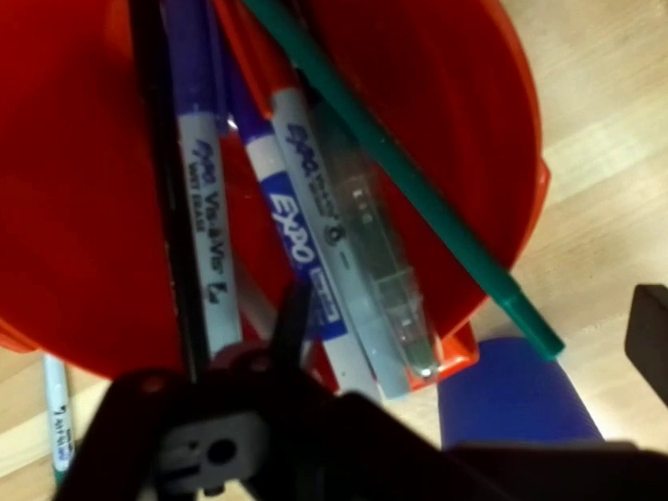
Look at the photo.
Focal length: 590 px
Input: What's the depth to the slim green pen at (x=405, y=169) in centimetres?
Output: 14.4 cm
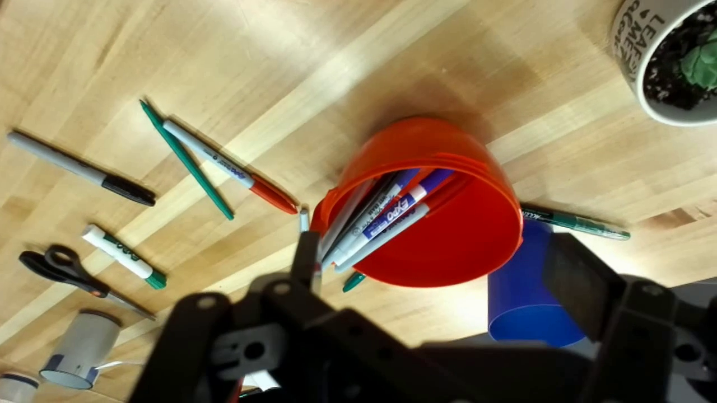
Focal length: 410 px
Input: What's the depth to the cup at (x=432, y=140) in centimetres?
Output: 25.9 cm
